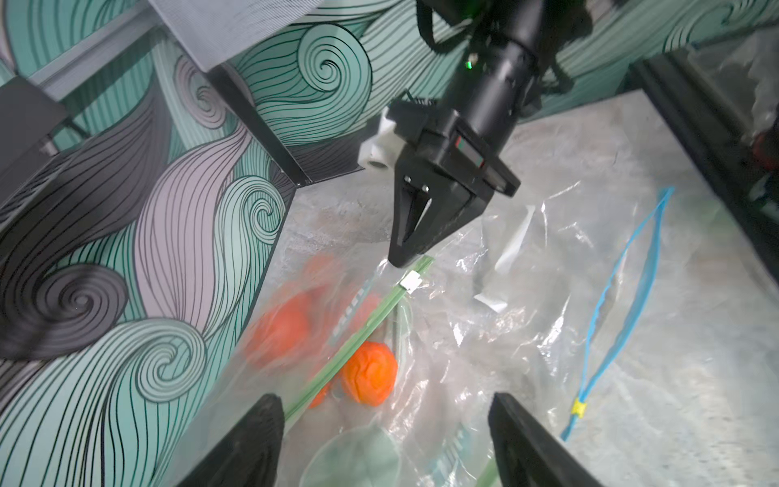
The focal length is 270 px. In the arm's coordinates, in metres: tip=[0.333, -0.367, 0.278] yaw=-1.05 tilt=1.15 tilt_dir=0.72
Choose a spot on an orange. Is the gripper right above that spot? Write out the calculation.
Orange: at (368, 373)
Going straight down, the gripper lands at: (490, 442)
Error right in the picture: about -0.124 m
Error up in the picture: about 0.067 m
Picture right, in the arm's axes = (cos(yaw), sin(yaw)) = (cos(-1.05), sin(-1.05)) = (0.498, -0.867)
Picture up, in the arm's axes = (-sin(yaw), cos(yaw)) = (0.867, 0.498)
Move = error right * picture right + error up * picture up = -0.124 * (0.498, -0.867) + 0.067 * (0.867, 0.498) = (-0.004, 0.141) m
New position = tip + move = (0.333, -0.367) + (-0.004, 0.141) = (0.329, -0.226) m
Distance to move = sqrt((-0.004)^2 + 0.141^2) = 0.141 m
Lined up (within 0.02 m)? 0.141 >= 0.02, so no
